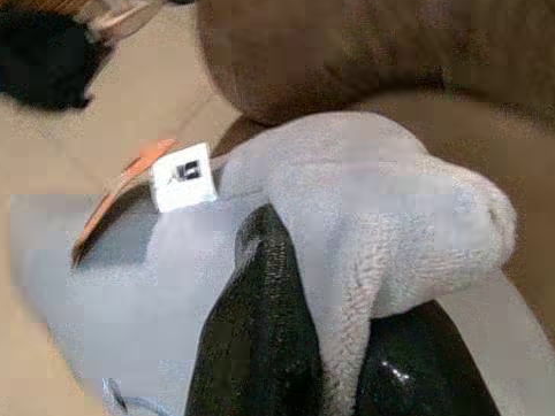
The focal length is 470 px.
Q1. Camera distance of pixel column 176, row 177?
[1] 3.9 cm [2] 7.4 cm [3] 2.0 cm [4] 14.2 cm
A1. 4

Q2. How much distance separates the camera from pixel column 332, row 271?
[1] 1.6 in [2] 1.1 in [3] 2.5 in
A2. 3

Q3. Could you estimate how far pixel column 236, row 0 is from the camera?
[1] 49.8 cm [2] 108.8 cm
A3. 1

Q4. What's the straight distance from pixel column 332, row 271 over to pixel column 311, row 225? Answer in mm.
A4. 10 mm

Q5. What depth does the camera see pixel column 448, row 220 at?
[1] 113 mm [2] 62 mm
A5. 2

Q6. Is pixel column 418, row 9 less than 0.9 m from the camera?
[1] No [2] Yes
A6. 2

